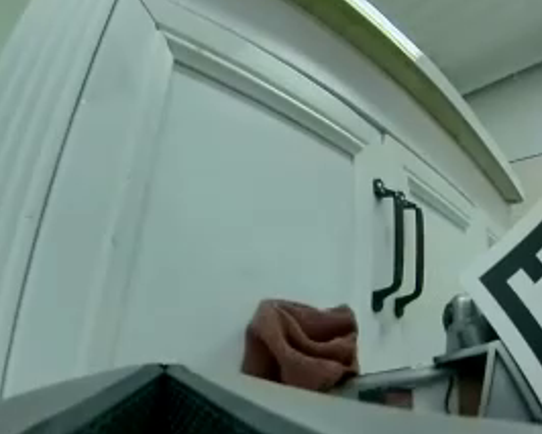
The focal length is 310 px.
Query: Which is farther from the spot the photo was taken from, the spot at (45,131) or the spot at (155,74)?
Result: spot at (155,74)
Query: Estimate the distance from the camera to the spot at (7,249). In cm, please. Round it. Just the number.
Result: 10
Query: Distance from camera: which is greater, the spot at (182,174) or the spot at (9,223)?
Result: spot at (182,174)
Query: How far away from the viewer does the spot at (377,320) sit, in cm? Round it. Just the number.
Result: 29
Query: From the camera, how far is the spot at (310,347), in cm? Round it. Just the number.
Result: 16
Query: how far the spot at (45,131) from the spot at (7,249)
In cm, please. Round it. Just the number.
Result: 6
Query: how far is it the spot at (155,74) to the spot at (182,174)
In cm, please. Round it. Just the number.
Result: 7
